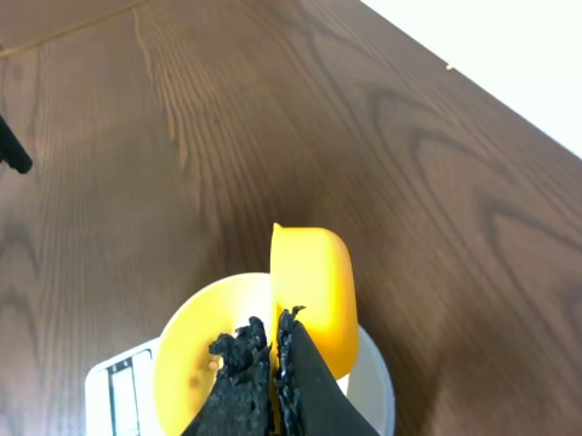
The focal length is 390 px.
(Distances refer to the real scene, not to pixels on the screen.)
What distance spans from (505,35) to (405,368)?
0.341 meters

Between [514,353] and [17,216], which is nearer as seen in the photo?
[514,353]

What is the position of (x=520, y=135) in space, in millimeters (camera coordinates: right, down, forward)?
(231, -84, 414)

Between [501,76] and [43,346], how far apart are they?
534mm

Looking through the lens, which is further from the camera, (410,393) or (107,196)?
(107,196)

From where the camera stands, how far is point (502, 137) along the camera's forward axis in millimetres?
416

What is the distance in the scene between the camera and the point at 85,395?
31.3 cm

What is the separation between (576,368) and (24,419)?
0.419 m

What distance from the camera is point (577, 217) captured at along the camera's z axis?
0.350 m

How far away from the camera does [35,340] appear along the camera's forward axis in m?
0.349

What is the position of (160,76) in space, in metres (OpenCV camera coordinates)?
(-0.202, -0.218, 0.591)

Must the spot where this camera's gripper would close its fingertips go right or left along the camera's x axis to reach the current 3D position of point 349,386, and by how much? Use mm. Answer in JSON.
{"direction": "right", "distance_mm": 44}

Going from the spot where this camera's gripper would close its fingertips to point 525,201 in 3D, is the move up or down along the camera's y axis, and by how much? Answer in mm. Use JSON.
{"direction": "up", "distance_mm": 49}

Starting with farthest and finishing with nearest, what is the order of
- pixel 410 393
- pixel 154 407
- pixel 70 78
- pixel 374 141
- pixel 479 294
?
pixel 70 78
pixel 374 141
pixel 479 294
pixel 410 393
pixel 154 407

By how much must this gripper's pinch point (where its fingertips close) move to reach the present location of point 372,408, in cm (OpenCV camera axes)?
(5.7, 8.3, 15.1)

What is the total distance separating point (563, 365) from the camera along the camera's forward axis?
284mm

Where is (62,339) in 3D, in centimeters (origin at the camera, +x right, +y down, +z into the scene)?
(-21.1, 11.3, 34.6)

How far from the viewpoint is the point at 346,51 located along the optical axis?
553mm

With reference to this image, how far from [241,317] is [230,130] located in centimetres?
27.7

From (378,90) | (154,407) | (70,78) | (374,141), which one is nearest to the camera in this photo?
(154,407)

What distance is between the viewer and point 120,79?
1.992 feet

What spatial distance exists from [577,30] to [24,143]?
0.659 metres

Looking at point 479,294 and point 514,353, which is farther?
point 479,294

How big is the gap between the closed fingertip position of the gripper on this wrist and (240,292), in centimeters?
18.0

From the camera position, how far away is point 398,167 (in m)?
0.412

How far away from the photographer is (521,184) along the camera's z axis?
37.8cm

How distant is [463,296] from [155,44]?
2.025 ft
